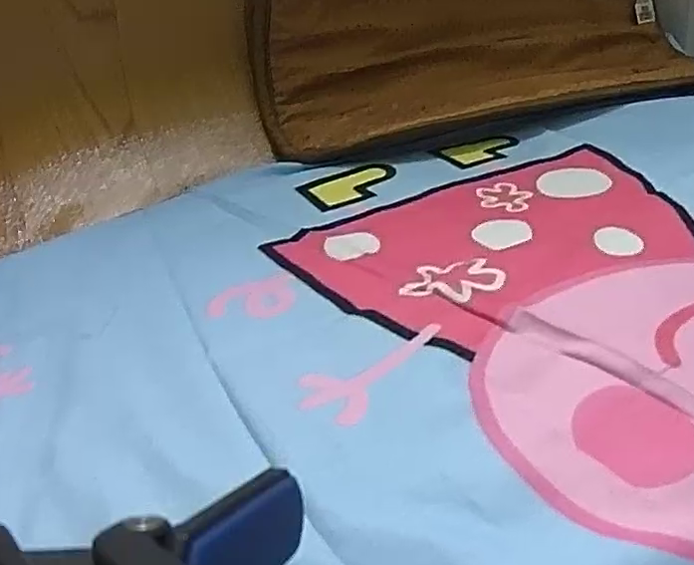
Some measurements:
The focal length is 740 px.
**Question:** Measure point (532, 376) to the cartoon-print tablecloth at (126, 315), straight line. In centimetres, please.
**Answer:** Best guess: 18.5 cm.

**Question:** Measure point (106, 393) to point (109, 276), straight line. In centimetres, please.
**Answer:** Best guess: 9.8 cm.

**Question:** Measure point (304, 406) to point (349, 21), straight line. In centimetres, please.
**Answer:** Best guess: 32.6 cm.

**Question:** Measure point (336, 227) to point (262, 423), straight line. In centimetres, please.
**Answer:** Best guess: 14.4 cm.

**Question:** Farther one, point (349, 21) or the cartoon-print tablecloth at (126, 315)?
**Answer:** Point (349, 21) is farther.

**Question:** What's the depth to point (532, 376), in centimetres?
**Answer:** Approximately 26.2 cm.

